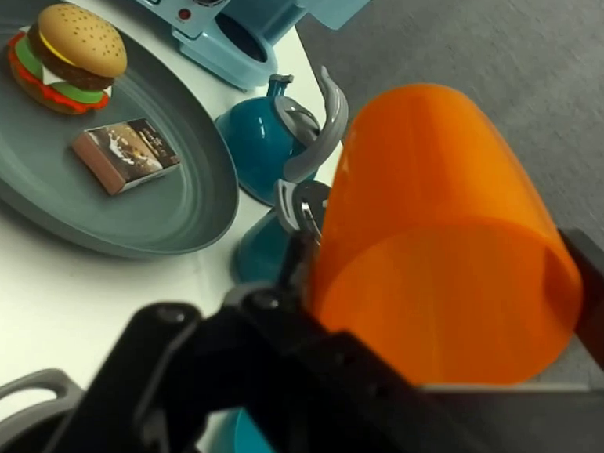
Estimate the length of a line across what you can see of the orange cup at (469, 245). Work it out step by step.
Physical size ≈ 6.9 cm
Edge pixels: (327, 208), (579, 274)
Size in the image = √((579 - 327)² + (274 - 208)²) = 260 px
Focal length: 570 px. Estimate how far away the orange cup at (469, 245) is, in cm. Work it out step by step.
Distance = focal length · physical size / size in the image = 570 · 6.9 / 260 = 15.1 cm
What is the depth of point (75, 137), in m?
0.423
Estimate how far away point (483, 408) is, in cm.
9.1
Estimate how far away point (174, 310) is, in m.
0.112
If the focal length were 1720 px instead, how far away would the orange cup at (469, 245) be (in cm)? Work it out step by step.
Distance = focal length · physical size / size in the image = 1720 · 6.9 / 260 = 45.6 cm
